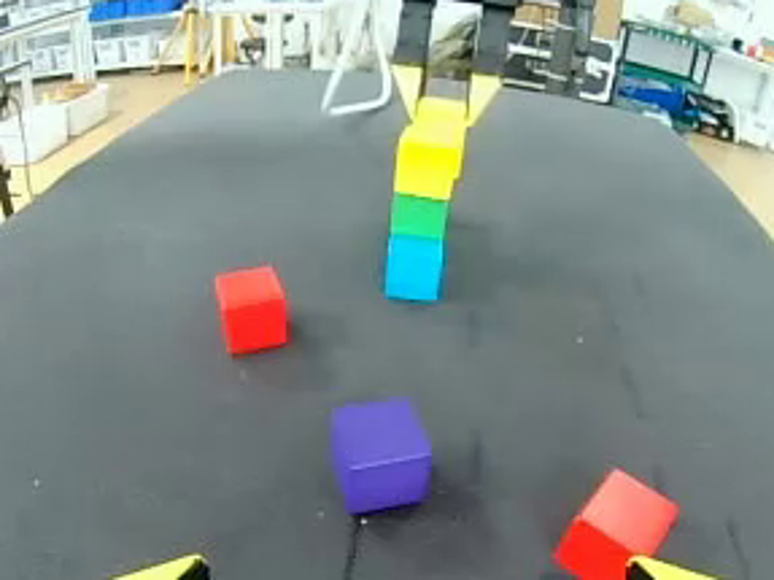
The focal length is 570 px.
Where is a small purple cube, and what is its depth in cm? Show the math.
Position in the image: (381, 451)
Edge pixels: (373, 403), (390, 507)
Size in the image = √((390 − 373)² + (507 − 403)²) = 105 px
Actual size ≈ 3.9 cm
Depth = focal length × actual size ÷ size in the image = 570 × 3.9 ÷ 105 = 21.2 cm
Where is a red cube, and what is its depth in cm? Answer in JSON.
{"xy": [627, 519], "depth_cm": 18.3}
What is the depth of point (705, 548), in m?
0.208
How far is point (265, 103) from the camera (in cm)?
61.2
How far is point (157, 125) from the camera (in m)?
0.541
